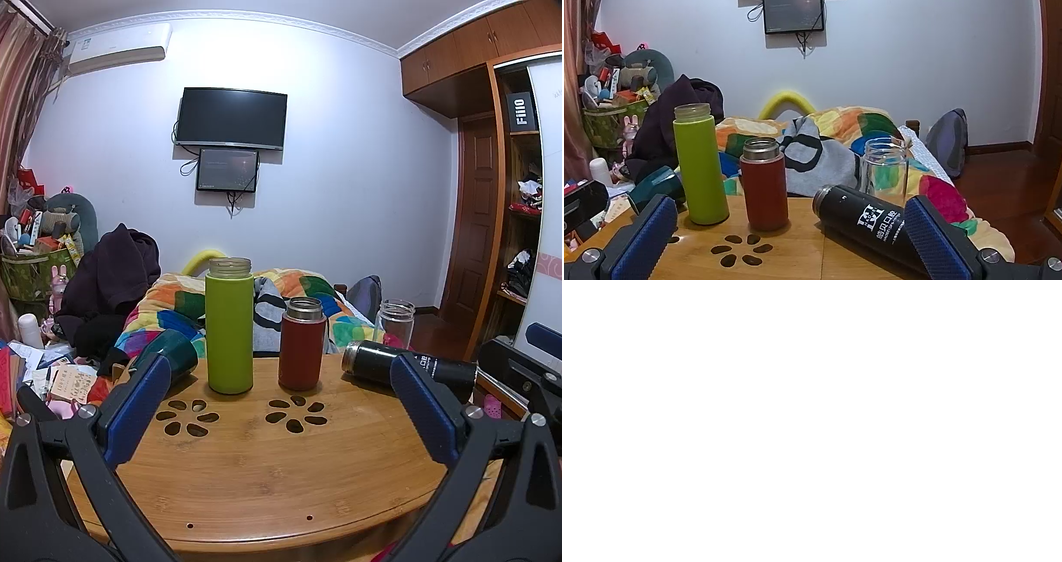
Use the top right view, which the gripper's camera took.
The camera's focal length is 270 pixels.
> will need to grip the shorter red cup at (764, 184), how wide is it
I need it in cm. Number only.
6.0
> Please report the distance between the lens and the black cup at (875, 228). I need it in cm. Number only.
28.1
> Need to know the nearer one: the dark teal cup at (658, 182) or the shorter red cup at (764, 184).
shorter red cup
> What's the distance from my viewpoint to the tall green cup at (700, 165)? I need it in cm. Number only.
37.1
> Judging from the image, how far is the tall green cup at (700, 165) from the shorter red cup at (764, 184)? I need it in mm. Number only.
97
